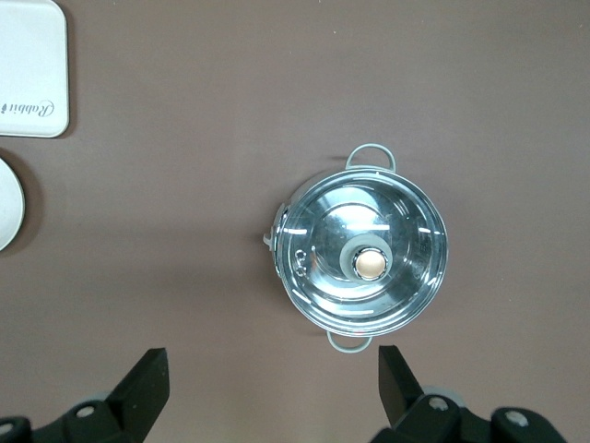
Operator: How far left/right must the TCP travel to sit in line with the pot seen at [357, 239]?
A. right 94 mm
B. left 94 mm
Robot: A
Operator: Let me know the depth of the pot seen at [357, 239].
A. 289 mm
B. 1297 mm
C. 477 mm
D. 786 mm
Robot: C
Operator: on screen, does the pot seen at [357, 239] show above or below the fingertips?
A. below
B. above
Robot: B
